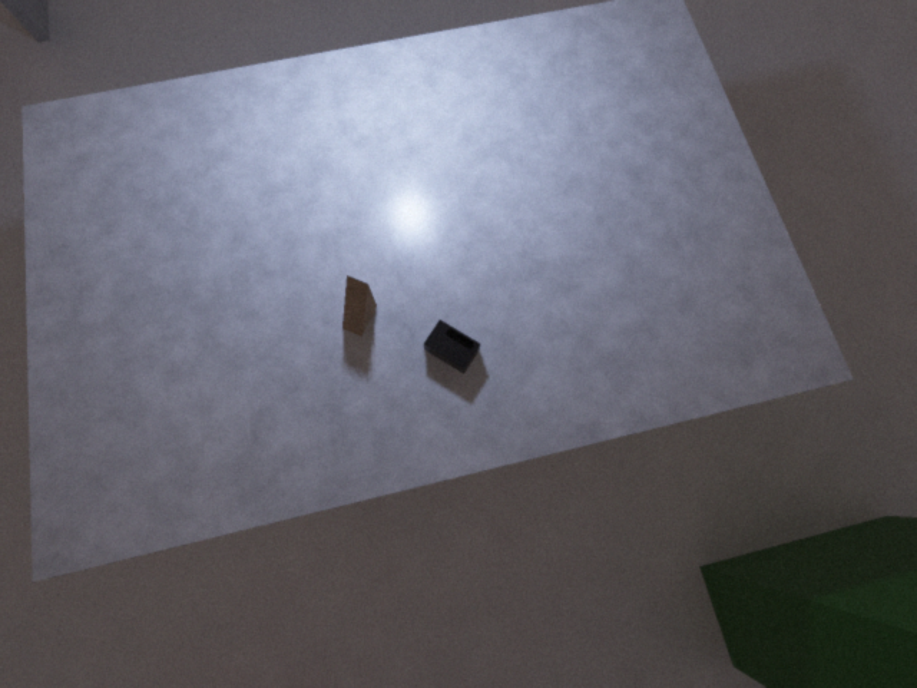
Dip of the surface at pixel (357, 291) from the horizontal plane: 59 deg
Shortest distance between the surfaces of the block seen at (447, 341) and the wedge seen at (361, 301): 14.6 centimetres
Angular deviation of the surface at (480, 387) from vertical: 90 deg
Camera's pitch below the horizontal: 74 deg
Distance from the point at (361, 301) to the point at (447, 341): 20.8 centimetres
